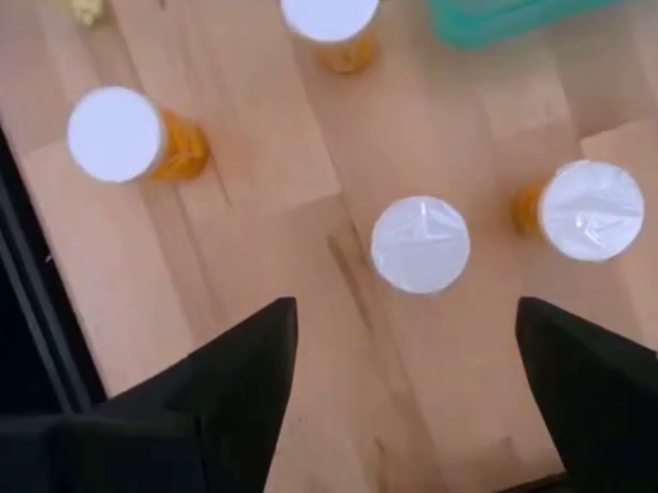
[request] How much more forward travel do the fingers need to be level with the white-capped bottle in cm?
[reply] 9.3
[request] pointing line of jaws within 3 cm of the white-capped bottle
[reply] yes
